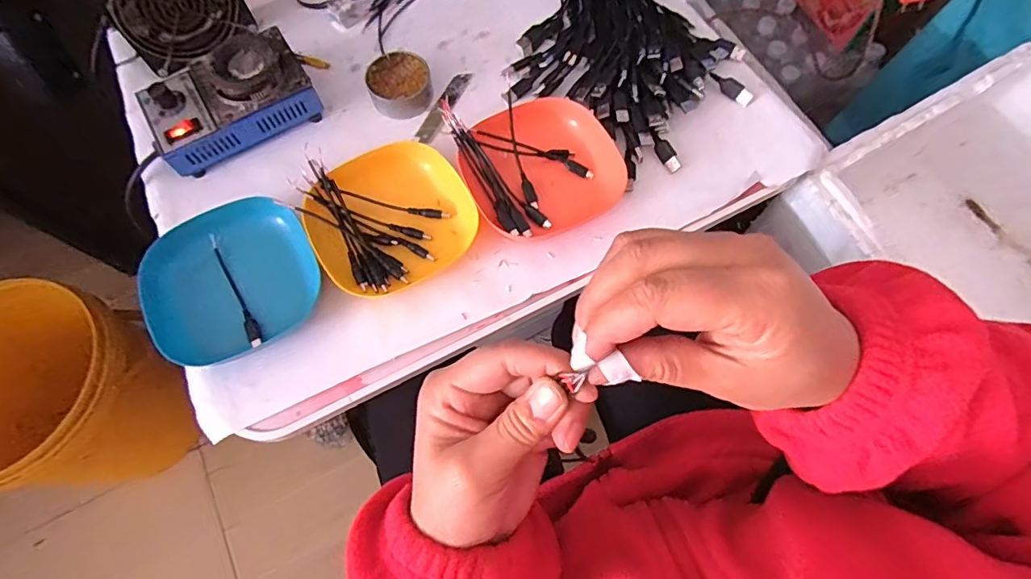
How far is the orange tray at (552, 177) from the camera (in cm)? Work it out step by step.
Endpoints: (475, 204), (610, 136)
Actual size ≈ 14.1 cm
Size in the image = √((610 - 475)² + (204 - 136)²) = 151 px
Focal length ≈ 510 px
Depth = focal length · actual size / size in the image = 510 · 14.1 / 151 = 47.6 cm
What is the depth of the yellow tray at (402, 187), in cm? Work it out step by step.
Endpoints: (316, 257), (464, 182)
Actual size ≈ 15.0 cm
Size in the image = √((464 - 316)² + (257 - 182)²) = 166 px
Depth = focal length · actual size / size in the image = 510 · 15.0 / 166 = 46.1 cm
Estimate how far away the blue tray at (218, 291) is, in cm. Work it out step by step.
Endpoints: (145, 324), (310, 242)
Actual size ≈ 15.9 cm
Size in the image = √((310 - 145)² + (324 - 242)²) = 184 px
Depth = focal length · actual size / size in the image = 510 · 15.9 / 184 = 44.1 cm
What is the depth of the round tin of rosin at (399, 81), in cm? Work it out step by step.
Endpoints: (365, 85), (432, 85)
Actual size ≈ 6.9 cm
Size in the image = 432 - 365 = 67 px
Depth = focal length · actual size / size in the image = 510 · 6.9 / 67 = 52.5 cm
